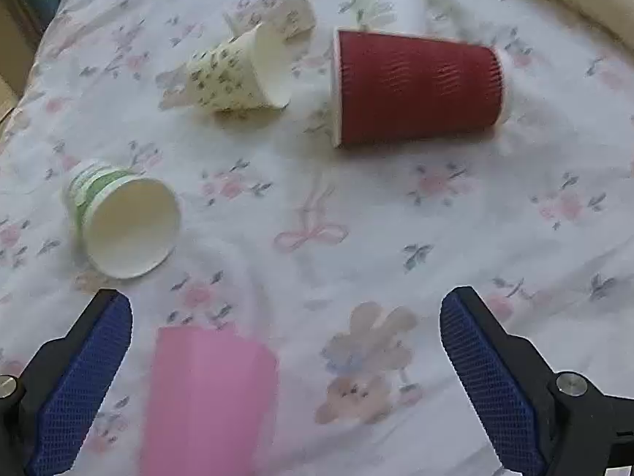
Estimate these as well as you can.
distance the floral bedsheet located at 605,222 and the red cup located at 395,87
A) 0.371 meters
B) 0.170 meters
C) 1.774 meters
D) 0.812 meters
B
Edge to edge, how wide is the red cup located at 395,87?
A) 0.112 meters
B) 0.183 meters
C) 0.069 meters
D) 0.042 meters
C
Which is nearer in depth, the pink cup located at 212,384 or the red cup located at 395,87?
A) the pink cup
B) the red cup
A
